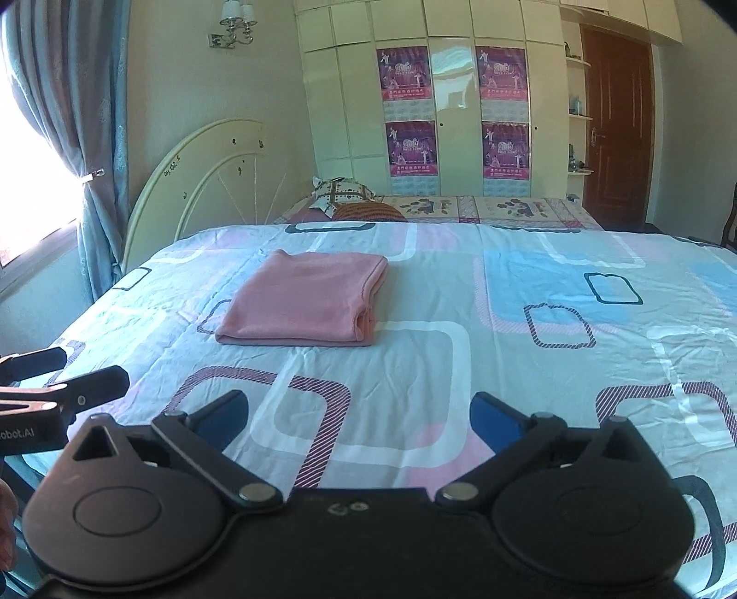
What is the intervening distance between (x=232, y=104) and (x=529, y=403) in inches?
76.51

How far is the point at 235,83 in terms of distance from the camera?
4.947ft

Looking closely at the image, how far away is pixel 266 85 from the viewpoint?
1.807 m

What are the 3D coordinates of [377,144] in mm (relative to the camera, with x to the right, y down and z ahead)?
(120, -1363, 2520)

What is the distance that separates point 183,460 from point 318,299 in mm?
510

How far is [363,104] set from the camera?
2.352 metres

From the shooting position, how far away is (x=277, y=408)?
1.335ft

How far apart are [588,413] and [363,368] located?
29.8 cm

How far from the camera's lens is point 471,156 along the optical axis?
95.33 inches

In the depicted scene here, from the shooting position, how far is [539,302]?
0.529 meters

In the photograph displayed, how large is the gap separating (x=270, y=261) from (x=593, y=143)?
3328mm

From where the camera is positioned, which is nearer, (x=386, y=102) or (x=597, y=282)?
(x=597, y=282)

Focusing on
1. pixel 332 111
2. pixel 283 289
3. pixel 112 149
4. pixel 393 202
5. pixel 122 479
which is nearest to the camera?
pixel 122 479

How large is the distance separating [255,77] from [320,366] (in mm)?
2041

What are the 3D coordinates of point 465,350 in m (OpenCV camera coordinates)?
(0.141, 0.049, 0.456)

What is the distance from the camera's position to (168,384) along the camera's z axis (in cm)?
45.6

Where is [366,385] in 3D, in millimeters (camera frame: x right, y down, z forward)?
(4, 89, 427)

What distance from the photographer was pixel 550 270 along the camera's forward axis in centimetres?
61.1

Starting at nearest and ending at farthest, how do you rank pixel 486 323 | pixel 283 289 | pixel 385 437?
1. pixel 385 437
2. pixel 486 323
3. pixel 283 289

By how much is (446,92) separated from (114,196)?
92.66 inches

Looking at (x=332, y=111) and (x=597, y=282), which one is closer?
(x=597, y=282)

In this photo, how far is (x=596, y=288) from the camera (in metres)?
0.538

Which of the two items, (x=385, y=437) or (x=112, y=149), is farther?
(x=112, y=149)
